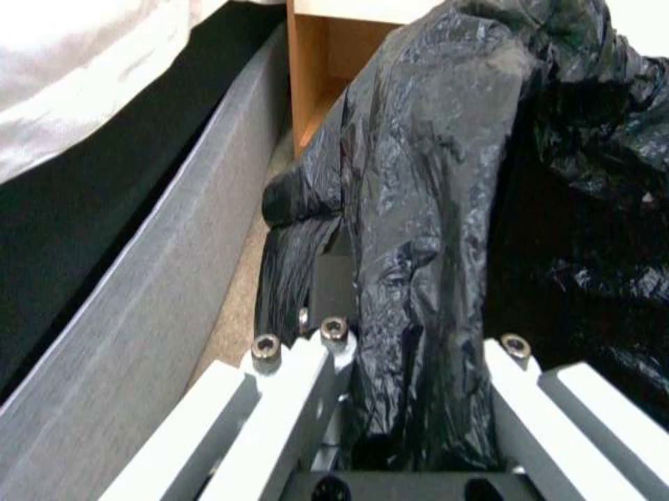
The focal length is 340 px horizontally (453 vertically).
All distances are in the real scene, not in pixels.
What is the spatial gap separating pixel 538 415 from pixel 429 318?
0.094 ft

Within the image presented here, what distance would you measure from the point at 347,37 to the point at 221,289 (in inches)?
24.14

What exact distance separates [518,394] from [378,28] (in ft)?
3.012

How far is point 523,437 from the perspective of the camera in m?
0.070

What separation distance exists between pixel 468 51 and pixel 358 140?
4.1 centimetres

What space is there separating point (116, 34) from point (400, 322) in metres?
0.310

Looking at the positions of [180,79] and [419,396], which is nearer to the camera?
[419,396]

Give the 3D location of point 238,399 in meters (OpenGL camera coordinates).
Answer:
(-0.022, -0.027, -0.081)

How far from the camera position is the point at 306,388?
0.261 feet

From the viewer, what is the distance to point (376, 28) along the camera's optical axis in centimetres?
87.3

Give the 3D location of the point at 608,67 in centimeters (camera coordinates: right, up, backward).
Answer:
(10.3, 5.1, -12.7)

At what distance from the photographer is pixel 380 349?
88 millimetres

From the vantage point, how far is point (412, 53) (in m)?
0.107

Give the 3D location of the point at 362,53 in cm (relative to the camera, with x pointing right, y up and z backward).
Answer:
(7.8, 39.4, -91.3)

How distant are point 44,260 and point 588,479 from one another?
32.4 cm

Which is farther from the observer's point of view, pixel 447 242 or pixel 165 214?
pixel 165 214

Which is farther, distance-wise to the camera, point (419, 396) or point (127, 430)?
point (127, 430)

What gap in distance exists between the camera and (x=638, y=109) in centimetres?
13.8

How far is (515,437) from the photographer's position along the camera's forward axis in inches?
2.85

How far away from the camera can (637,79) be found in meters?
0.131

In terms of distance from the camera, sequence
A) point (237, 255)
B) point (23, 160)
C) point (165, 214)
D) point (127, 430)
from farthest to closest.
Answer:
point (237, 255)
point (165, 214)
point (127, 430)
point (23, 160)

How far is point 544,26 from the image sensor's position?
12.0 cm

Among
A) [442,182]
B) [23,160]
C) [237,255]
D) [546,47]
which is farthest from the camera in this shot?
[237,255]
